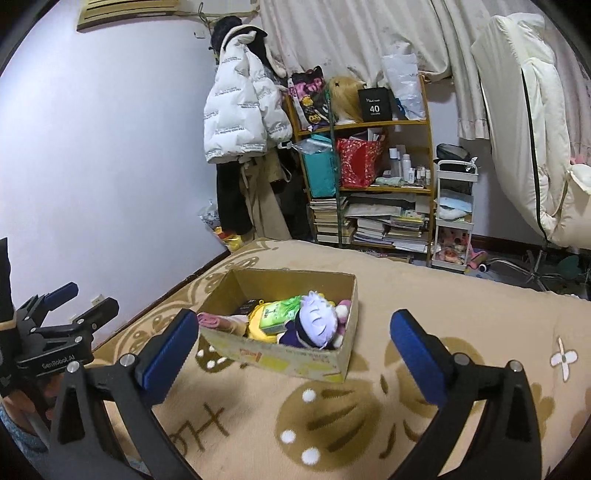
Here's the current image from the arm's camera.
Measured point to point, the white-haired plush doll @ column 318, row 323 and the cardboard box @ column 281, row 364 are 10 centimeters apart.
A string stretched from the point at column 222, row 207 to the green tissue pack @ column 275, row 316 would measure 104 centimeters.
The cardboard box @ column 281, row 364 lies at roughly 31 centimeters from the camera.
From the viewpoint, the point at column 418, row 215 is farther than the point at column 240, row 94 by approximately 18 centimeters.
